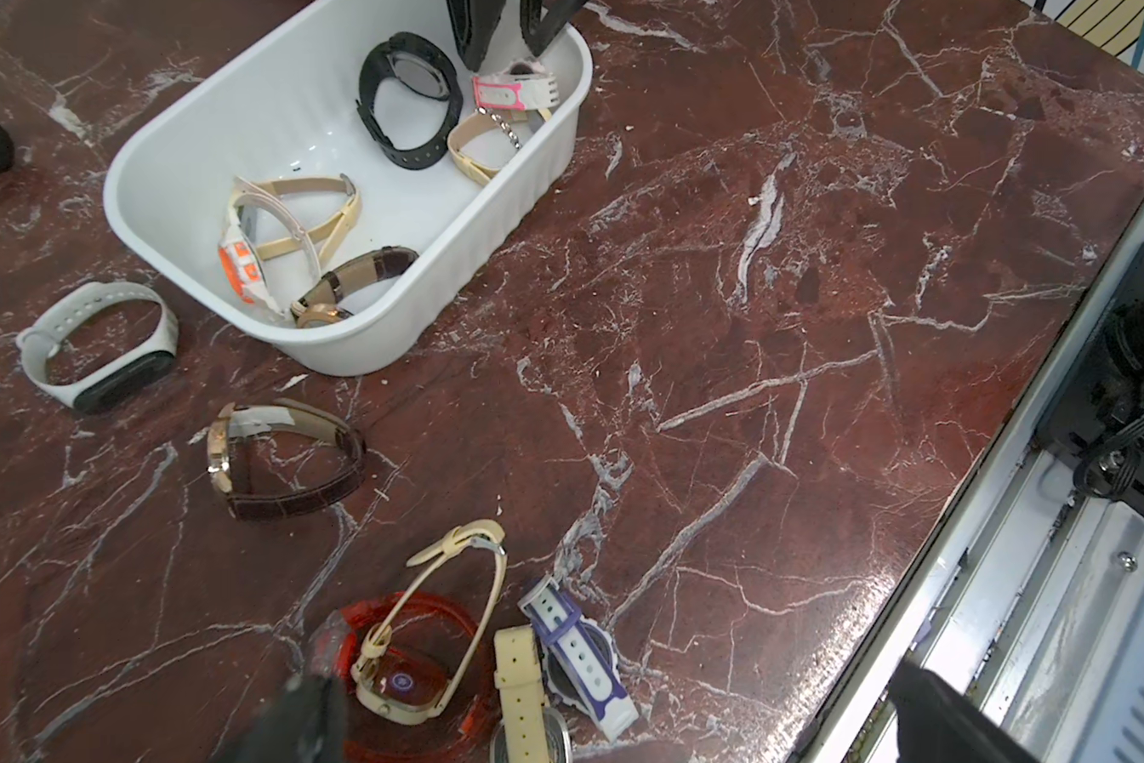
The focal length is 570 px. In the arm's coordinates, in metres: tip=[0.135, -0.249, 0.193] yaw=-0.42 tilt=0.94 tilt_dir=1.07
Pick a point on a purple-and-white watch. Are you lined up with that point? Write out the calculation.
Purple-and-white watch: pixel (562, 630)
Where the gripper would land, going straight down: (572, 684)
Gap right in the image ≈ -0.005 m
Gap up in the image ≈ 0.019 m
Image right, in the arm's axes = (cos(yaw), sin(yaw)) = (cos(-0.42), sin(-0.42)) = (0.913, -0.408)
Image up, in the arm's axes = (-sin(yaw), cos(yaw)) = (0.408, 0.913)
Move = gap right × image right + gap up × image up = -0.005 × (0.913, -0.408) + 0.019 × (0.408, 0.913) = (0.003, 0.019) m
Target = tip + move = (0.135, -0.249) + (0.003, 0.019) = (0.138, -0.230) m
Length of the move = √(0.003² + 0.019²) = 0.019 m
Lined up (within 0.02 m)? 0.019 < 0.02, so yes
